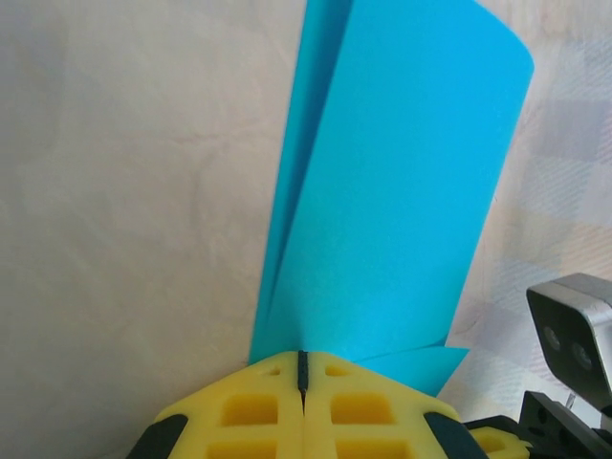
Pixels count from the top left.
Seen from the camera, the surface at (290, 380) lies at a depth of 74 millimeters.
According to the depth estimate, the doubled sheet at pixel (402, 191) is 105 millimeters from the camera.
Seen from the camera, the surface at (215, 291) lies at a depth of 73 millimeters.
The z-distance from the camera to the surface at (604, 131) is 244 millimeters.
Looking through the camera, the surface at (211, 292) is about 72 millimeters away.
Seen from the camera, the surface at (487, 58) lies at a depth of 115 millimeters.
